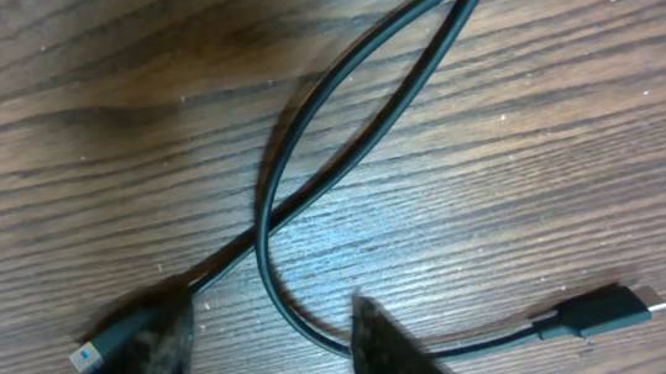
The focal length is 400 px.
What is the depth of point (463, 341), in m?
0.16
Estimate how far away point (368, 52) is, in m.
0.11
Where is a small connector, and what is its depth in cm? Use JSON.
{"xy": [613, 307], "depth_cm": 14.6}
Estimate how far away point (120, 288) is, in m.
0.14
